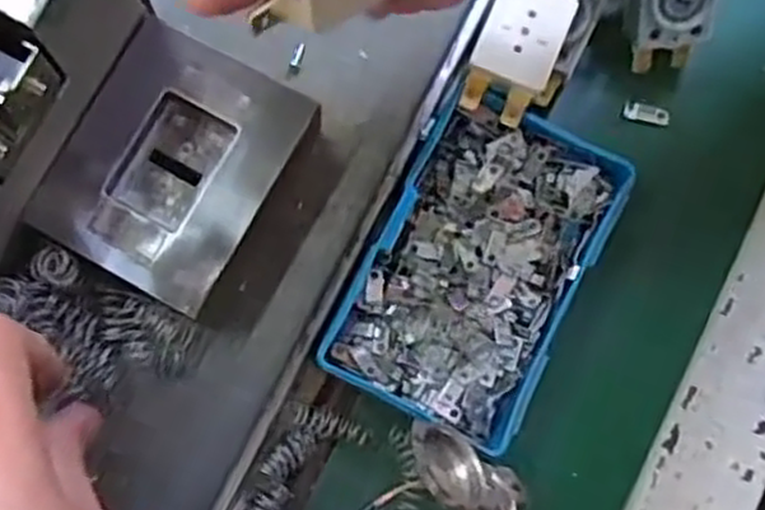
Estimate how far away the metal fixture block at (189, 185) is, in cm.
28.7
